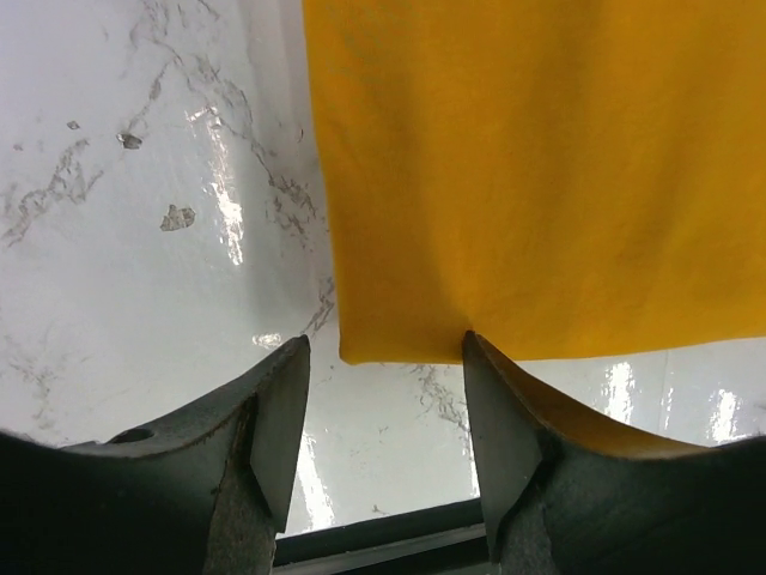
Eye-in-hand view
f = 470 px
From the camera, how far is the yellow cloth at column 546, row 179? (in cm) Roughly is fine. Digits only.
14
